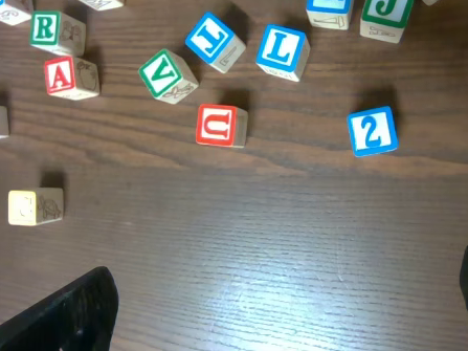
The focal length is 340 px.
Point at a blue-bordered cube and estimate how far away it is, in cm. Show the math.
Position in the image: (215, 43)
Opposite edges: (196, 26), (235, 60)
Size in the image = sqrt((235 - 196)^2 + (60 - 26)^2) = 52 px
Physical size ≈ 3.9 cm
Depth = focal length * physical size / size in the image = 340 * 3.9 / 52 = 25.5 cm
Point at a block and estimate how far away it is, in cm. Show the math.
Position in the image: (385, 15)
Opposite edges: (366, 5), (408, 16)
Size in the image = sqrt((408 - 366)^2 + (16 - 5)^2) = 43 px
Physical size ≈ 2.9 cm
Depth = focal length * physical size / size in the image = 340 * 2.9 / 43 = 22.9 cm
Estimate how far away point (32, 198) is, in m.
0.293
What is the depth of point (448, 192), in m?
0.248
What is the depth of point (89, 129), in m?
0.315
